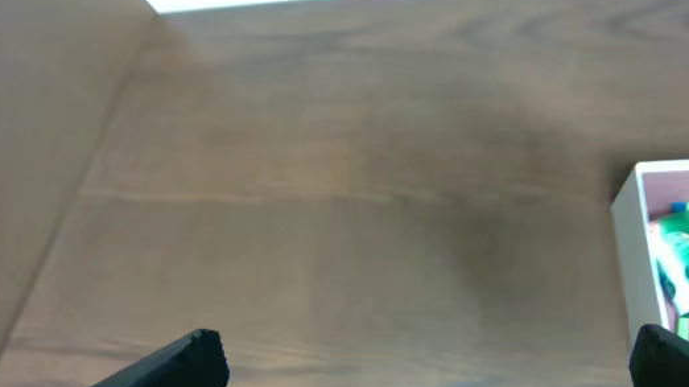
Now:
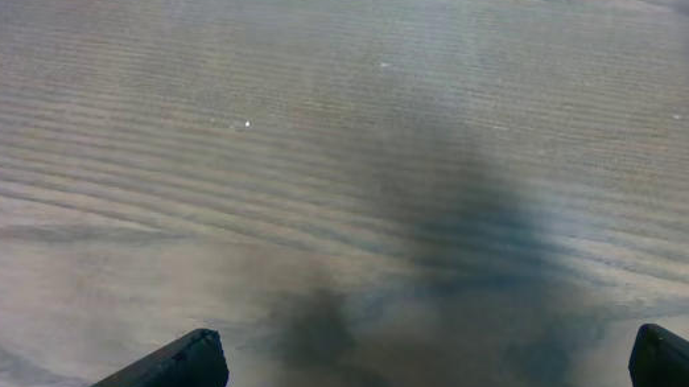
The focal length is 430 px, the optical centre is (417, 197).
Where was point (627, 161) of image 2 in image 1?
[564, 309]
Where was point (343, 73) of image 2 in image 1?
[413, 267]
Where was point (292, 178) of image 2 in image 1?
[397, 334]
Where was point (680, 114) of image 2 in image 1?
[596, 274]
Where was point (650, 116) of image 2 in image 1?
[578, 278]
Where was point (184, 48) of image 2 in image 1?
[329, 258]
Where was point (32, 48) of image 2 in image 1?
[257, 267]
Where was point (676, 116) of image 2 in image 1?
[593, 276]
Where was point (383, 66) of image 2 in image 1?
[433, 260]
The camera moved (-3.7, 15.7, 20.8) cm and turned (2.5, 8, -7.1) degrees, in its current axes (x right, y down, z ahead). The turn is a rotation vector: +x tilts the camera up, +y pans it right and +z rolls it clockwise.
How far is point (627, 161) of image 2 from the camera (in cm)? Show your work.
Match in image 1: (564, 309)
Lens distortion: small
Corrected for the turn = (564, 309) rotated by (-2.5, -8, 7.1) degrees = (486, 338)
Shift in y = 338 - 161 = 177 px
Pixels from centre = 338 - 197 = 141 px
Depth = (focal length · move down - pixels from centre · move ahead) / shift = (430 · 15.7 - 141 · 20.8) / 177 = (6751 - 2932.8) / 177 = 3818.2 / 177 = 21.6 cm
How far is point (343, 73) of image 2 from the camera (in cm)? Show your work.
Match in image 1: (413, 267)
Lens distortion: small
Corrected for the turn = (413, 267) rotated by (-2.5, -8, 7.1) degrees = (342, 283)
Shift in y = 283 - 73 = 210 px
Pixels from centre = 283 - 197 = 86 px
Depth = (focal length · move down - pixels from centre · move ahead) / shift = (430 · 15.7 - 86 · 20.8) / 210 = (6751 - 1788.8) / 210 = 4962.2 / 210 = 23.6 cm
